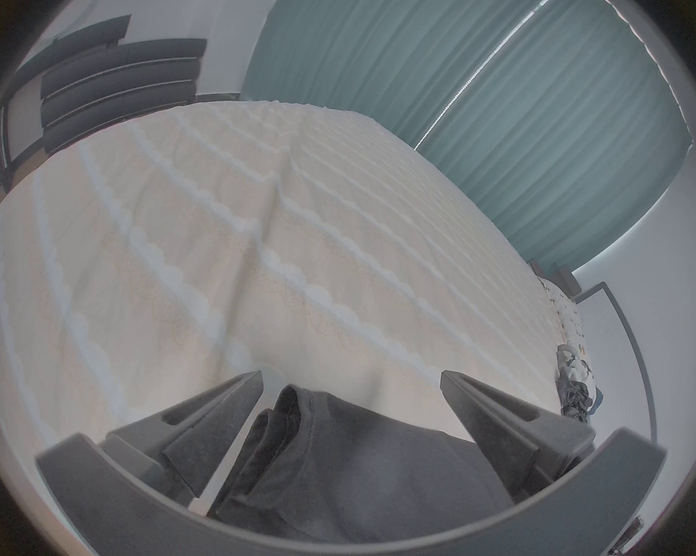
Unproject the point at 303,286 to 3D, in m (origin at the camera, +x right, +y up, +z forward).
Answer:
(-0.038, -0.007, 0.165)

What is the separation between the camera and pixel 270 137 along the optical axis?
0.928ft

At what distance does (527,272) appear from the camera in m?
0.857

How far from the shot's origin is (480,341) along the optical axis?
10.04 inches

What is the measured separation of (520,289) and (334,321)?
75.4cm

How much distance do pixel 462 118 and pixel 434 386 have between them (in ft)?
4.985

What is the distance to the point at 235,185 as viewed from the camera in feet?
0.625

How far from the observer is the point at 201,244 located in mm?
137

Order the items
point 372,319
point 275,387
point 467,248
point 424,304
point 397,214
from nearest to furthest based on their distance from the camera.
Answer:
point 275,387 → point 372,319 → point 424,304 → point 397,214 → point 467,248

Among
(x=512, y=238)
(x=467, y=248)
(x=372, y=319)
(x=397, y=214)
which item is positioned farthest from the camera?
(x=512, y=238)

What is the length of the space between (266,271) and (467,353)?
259mm

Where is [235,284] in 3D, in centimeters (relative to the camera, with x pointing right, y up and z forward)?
(-8.2, -0.5, 13.2)

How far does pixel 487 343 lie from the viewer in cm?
26.3

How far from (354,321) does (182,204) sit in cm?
19.7

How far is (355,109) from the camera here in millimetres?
1160

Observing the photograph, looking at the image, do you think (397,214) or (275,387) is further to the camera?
(397,214)

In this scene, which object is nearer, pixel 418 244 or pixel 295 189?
pixel 295 189

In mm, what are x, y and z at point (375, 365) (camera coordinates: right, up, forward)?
(23, -74, 157)

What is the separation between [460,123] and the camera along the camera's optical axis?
3.125ft

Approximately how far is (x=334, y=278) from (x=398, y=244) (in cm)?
13.1

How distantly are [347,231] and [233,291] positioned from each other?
14.8cm

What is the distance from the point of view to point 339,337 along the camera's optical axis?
15.6 centimetres

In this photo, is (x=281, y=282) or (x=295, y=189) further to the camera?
(x=295, y=189)
